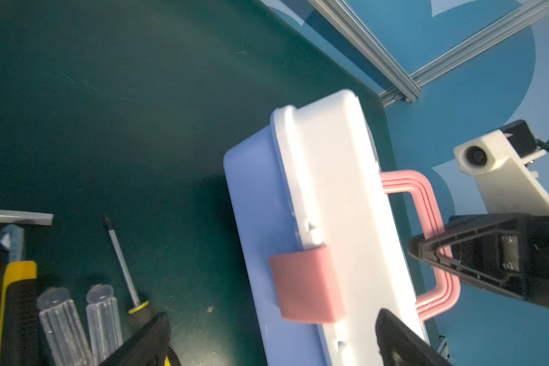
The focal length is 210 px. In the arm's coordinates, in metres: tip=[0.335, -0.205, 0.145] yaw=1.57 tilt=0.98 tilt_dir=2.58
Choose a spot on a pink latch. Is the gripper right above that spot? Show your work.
Pink latch: pixel (303, 285)
Spot straight below the gripper: (182, 290)
Gap right in the image ~ 0.047 m
Gap up in the image ~ 0.007 m
Image right, in the arm's axes = (cos(yaw), sin(yaw)) = (cos(1.57), sin(1.57)) = (0.001, 1.000)
Image up, in the arm's axes = (-sin(yaw), cos(yaw)) = (-1.000, 0.001)
Move = gap right * image right + gap up * image up = 0.047 * (0.001, 1.000) + 0.007 * (-1.000, 0.001) = (-0.007, 0.047) m
New position = tip + move = (0.335, -0.205) + (-0.007, 0.047) = (0.328, -0.158) m
Distance to move = sqrt((-0.007)**2 + 0.047**2) = 0.048 m
Lined up (within 0.02 m)? 0.048 >= 0.02, so no
